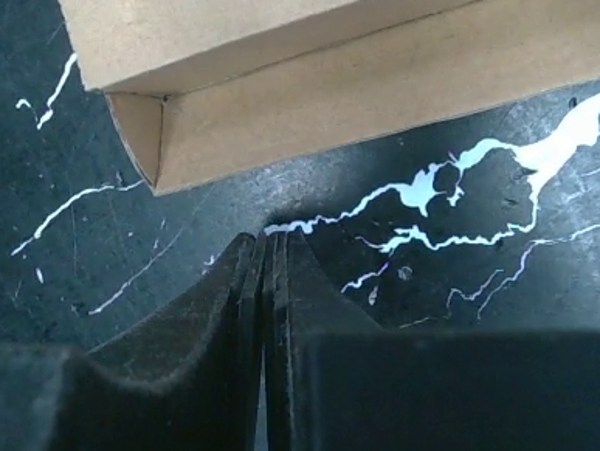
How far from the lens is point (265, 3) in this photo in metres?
0.116

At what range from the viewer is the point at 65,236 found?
6.85 inches

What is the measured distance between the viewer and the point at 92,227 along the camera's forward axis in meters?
0.171

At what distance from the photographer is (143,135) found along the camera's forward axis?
0.487ft

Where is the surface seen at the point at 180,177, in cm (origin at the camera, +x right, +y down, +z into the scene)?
(-3.0, -1.2, 15.5)

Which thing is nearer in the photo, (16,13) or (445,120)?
(445,120)

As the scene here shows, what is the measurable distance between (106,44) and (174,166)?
0.039 m

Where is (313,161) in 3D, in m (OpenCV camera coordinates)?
(0.003, -0.016, 0.153)

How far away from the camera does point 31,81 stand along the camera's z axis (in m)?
0.167

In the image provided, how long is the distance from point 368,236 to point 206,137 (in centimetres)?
4.8

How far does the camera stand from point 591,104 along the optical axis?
135mm

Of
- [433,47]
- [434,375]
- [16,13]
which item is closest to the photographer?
[434,375]

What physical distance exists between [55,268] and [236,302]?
0.307 ft

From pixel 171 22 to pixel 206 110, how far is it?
1.36 inches

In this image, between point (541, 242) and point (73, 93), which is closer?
point (541, 242)

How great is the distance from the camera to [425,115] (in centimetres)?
14.0

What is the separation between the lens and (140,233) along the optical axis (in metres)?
0.168

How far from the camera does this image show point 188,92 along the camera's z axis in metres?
0.152

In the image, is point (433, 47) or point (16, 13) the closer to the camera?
point (433, 47)

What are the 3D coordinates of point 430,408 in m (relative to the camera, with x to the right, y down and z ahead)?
(0.008, 0.011, 0.040)

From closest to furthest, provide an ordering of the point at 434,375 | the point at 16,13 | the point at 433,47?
the point at 434,375
the point at 433,47
the point at 16,13

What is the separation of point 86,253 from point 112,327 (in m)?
0.023

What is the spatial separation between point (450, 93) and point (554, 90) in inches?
0.92
